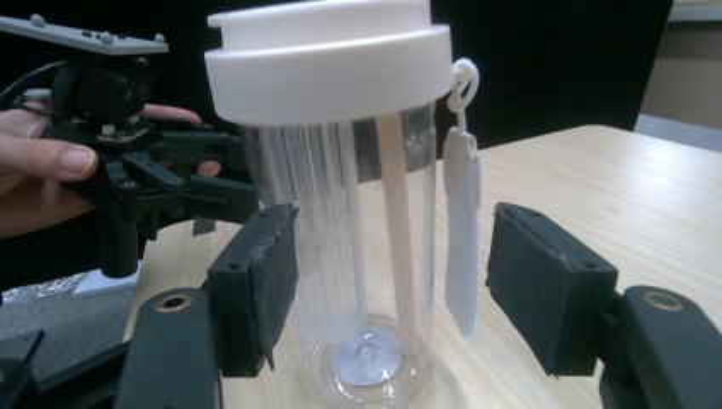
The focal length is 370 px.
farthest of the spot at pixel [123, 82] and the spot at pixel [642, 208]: the spot at pixel [642, 208]
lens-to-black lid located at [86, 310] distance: can't see any black lid
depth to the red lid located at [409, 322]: no red lid visible
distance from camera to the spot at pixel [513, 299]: 8.9 cm
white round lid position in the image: [332, 53]
